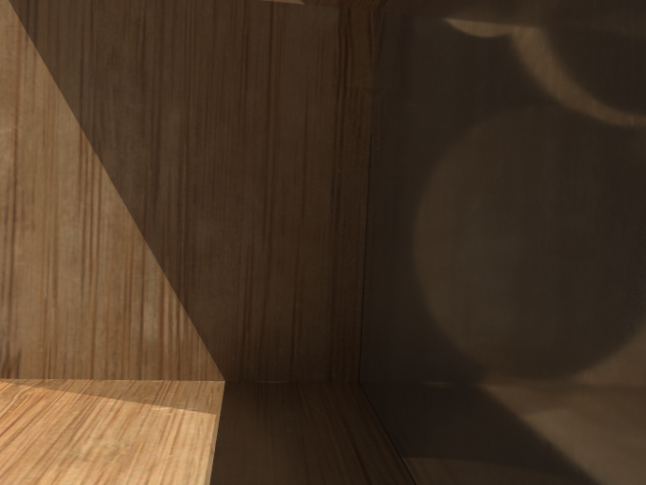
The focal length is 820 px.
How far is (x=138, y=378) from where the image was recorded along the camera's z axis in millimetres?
622

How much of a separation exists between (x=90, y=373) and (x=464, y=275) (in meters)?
0.37

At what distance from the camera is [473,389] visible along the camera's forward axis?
0.31m

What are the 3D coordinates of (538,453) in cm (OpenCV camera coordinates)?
(6, 6, 24)

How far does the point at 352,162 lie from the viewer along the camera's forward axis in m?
0.63

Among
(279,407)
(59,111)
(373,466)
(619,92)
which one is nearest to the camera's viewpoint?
(619,92)

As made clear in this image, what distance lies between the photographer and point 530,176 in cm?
25

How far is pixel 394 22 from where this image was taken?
0.54 meters

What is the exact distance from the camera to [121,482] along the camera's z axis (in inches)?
16.1

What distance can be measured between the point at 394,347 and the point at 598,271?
0.29 m

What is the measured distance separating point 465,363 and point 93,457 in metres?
0.22

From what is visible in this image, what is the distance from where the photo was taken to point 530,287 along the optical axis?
0.25 m

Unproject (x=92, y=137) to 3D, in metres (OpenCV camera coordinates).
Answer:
(-0.16, -0.08, 0.61)

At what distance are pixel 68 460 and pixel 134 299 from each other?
19 cm

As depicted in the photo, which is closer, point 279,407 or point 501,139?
point 501,139

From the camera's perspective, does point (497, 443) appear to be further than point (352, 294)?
No

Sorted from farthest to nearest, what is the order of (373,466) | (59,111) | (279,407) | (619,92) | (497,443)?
1. (59,111)
2. (279,407)
3. (373,466)
4. (497,443)
5. (619,92)

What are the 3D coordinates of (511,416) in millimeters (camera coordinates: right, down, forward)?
(62, 57, 265)

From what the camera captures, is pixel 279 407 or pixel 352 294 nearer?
pixel 279 407

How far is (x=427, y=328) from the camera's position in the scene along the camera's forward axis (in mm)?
398

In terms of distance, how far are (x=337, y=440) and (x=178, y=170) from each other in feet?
0.79

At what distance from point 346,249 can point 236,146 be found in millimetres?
112

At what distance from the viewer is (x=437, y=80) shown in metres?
0.40
